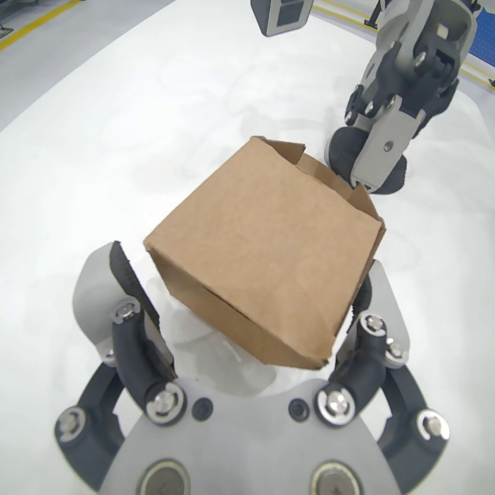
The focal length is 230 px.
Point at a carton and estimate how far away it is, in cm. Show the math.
Pixel: (267, 251)
Edge pixels: (194, 190), (351, 301)
Span in the image = √((351 - 194)² + (301 - 190)²) = 192 px
Real span ≈ 8.6 cm
Distance from the camera = focal length × real span / span in the image = 230 × 8.6 / 192 = 10.3 cm
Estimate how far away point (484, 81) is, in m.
2.048
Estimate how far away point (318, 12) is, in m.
1.985
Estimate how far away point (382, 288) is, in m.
0.098
